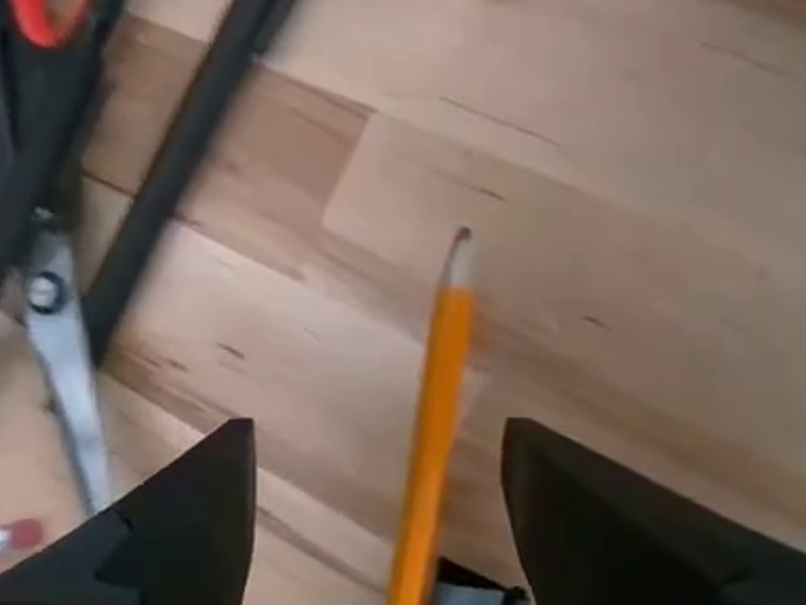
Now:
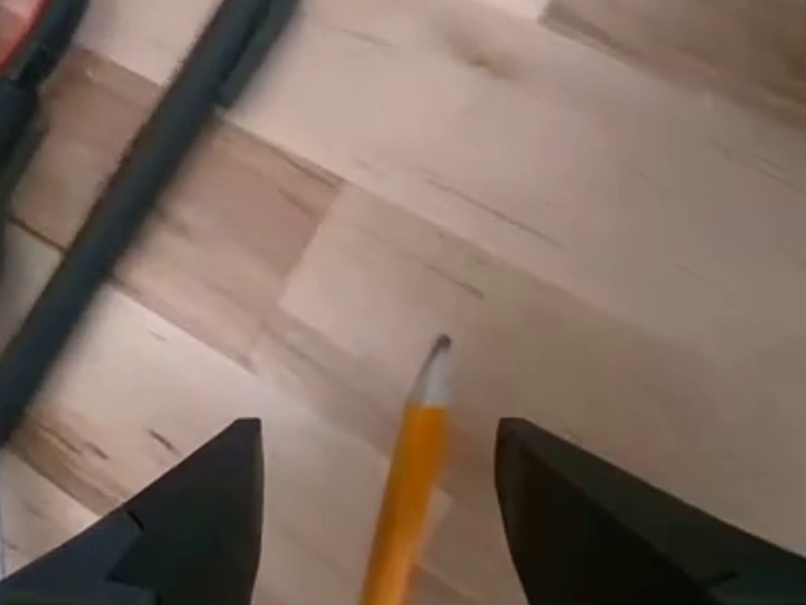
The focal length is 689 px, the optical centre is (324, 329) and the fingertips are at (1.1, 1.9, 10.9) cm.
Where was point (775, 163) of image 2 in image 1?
[758, 52]
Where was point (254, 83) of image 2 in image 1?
[285, 30]
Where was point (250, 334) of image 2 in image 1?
[299, 251]
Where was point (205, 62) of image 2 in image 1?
[241, 16]
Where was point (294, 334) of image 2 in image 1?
[337, 248]
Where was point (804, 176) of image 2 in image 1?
[786, 61]
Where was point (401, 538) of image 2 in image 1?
[436, 435]
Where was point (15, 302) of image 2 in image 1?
[95, 243]
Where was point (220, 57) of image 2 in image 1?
[253, 11]
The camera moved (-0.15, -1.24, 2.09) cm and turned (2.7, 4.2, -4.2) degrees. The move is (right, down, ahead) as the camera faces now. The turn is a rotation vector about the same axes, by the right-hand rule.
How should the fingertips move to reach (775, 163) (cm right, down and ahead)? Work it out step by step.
Match in image 1: (758, 52)
Lens distortion: small
With the camera's turn undone = (758, 52) rotated by (-2.7, -4.2, 4.2) degrees = (701, 128)
Shift in x = 701 - 775 = -74 px
Pixels from centre = 701 - 324 = 377 px
Depth = (focal length * move right - pixels from centre * move ahead) / shift = (689 * (-0.15) - 377 * 2.09) / (-74) = (-103.35 - 787.93) / (-74) = -891.28 / (-74) = 12.0 cm
Right of the camera = (x - centre x) * depth / focal length = (775 - 324) * 12.0 / 689 = 7.9 cm
Down from the camera = (y - centre y) * depth / focal length = (163 - 329) * 12.0 / 689 = -2.9 cm
From the fingertips = (right, down, depth) - fingertips = (7.9, -2.9, 12.0) - (1.1, 1.9, 10.9) = (6.8, -4.8, 1.1) cm
Between the fingers? no
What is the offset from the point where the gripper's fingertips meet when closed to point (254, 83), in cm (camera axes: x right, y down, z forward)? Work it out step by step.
Match in image 1: (285, 30)
Lens distortion: small
With the camera's turn undone = (285, 30) rotated by (-2.7, -4.2, 4.2) degrees = (256, 62)
Shift in y = 62 - 83 = -21 px
Pixels from centre = 62 - 329 = -267 px
Depth = (focal length * move down - pixels from centre * move ahead) / shift = (689 * (-1.24) - (-267) * 2.09) / (-21) = (-854.36 - (-558.03)) / (-21) = -296.33 / (-21) = 14.1 cm
Right of the camera = (x - centre x) * depth / focal length = (254 - 324) * 14.1 / 689 = -1.4 cm
Down from the camera = (y - centre y) * depth / focal length = (83 - 329) * 14.1 / 689 = -5.0 cm
From the fingertips = (right, down, depth) - fingertips = (-1.4, -5.0, 14.1) - (1.1, 1.9, 10.9) = (-2.5, -6.9, 3.2) cm
Between the fingers? no
